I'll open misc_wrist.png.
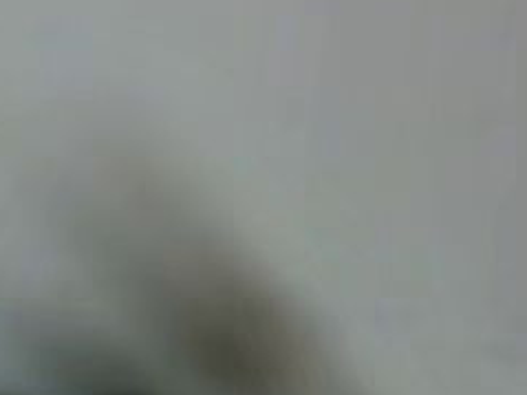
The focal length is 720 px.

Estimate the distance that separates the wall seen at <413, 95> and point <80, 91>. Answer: 135 millimetres
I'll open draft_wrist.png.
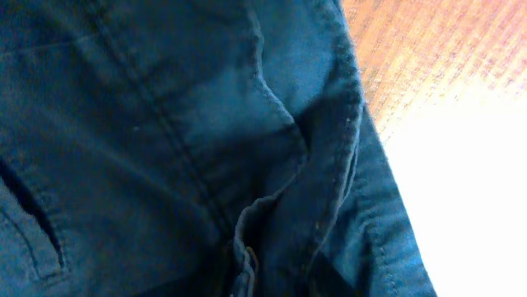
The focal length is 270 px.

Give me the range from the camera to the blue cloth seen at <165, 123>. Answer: 96 millimetres
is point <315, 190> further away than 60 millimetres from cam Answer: yes
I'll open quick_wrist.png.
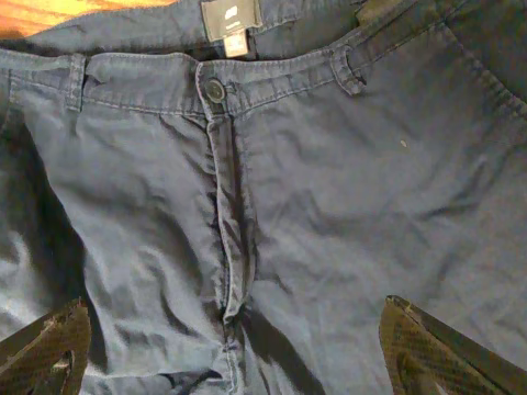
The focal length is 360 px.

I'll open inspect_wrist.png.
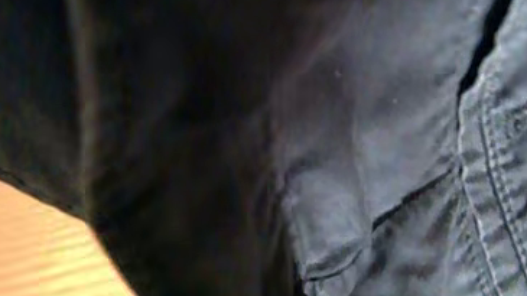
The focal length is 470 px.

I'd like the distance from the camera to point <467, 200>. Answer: 198 millimetres
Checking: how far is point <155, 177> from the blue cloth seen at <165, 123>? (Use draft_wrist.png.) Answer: 21 millimetres
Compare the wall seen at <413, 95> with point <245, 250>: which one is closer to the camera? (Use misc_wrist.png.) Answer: the wall seen at <413, 95>
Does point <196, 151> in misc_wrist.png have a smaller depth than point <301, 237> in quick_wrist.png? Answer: no
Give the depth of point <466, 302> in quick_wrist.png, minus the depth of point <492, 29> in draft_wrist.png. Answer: 179 millimetres
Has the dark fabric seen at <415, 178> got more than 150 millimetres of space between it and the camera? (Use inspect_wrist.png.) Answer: yes
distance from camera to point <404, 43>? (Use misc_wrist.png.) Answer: 281 millimetres
